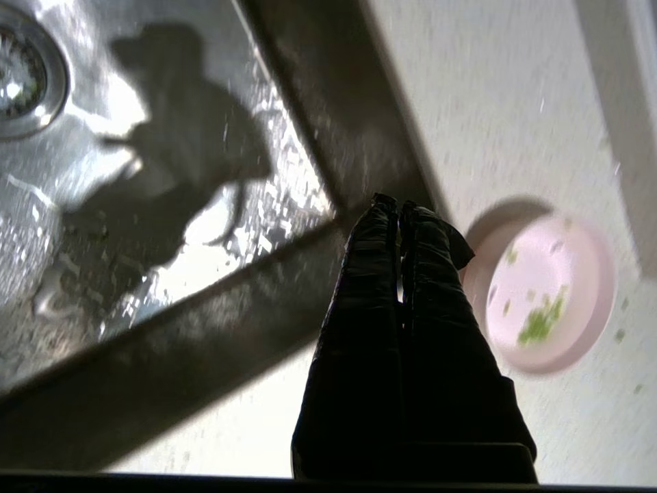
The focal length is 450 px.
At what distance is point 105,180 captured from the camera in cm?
45.9

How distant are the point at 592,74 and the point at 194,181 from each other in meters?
0.389

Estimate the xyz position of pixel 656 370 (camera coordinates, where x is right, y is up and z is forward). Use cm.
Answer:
(36.4, -13.7, 47.3)

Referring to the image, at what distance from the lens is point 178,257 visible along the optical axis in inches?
19.11

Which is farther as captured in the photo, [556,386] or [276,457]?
[556,386]

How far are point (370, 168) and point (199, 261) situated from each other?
0.739 ft

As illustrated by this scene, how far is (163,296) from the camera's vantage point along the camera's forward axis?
481mm

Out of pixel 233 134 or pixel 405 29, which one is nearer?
pixel 405 29

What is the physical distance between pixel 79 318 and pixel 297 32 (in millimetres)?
343

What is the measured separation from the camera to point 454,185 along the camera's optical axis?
0.344 metres

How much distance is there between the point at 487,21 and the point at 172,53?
12.06 inches

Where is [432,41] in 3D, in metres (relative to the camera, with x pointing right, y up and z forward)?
(0.075, 0.148, 0.320)

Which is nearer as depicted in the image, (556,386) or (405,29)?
(405,29)

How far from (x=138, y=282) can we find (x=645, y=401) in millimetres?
565

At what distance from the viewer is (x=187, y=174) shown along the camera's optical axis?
48.7 cm

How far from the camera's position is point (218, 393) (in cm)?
29.9

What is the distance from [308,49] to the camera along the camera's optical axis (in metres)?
0.376

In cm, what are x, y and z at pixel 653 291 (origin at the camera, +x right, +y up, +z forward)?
(34.3, -4.7, 45.1)

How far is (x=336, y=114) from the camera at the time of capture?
1.252ft

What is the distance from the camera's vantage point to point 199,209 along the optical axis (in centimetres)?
49.1

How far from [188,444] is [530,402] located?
303 mm
